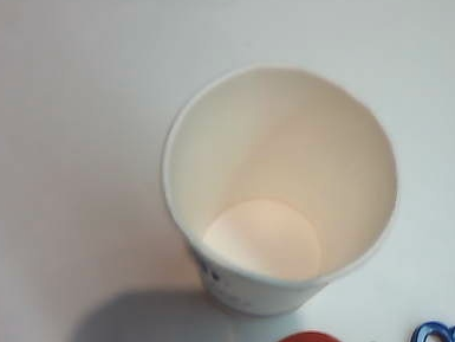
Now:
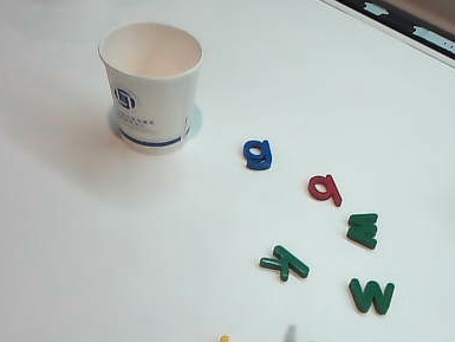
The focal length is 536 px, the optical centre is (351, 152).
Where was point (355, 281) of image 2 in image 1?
out of view
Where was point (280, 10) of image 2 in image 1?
out of view
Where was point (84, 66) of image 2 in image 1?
[171, 64]
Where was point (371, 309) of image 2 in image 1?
out of view
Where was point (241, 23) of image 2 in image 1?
[453, 6]
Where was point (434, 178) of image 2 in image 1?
out of view
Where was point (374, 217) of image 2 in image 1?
out of view
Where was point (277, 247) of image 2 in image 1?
out of view
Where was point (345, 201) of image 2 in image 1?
out of view
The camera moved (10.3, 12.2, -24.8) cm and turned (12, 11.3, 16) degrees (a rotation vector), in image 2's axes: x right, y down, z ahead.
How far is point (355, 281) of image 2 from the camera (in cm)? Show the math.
In image 1: out of view, so can't triangulate
Depth by eye ≈ 38.0 cm
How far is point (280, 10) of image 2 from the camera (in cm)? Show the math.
In image 1: out of view, so can't triangulate
Depth by eye ≈ 64.8 cm
